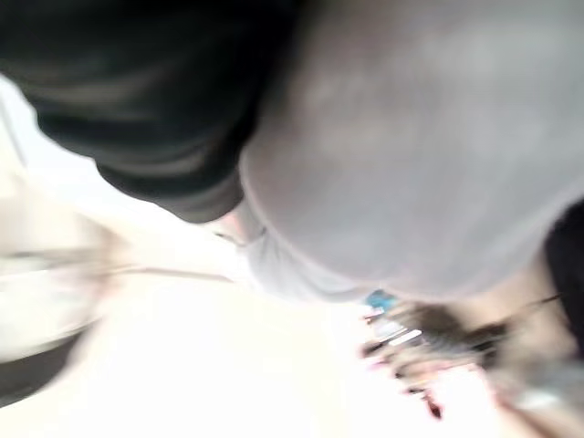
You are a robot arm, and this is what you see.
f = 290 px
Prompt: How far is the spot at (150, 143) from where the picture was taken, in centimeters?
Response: 8.7 cm

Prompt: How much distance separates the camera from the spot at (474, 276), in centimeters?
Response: 8.6 cm

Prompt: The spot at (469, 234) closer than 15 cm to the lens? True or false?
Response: True

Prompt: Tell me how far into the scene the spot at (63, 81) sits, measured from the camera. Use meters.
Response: 0.066 m

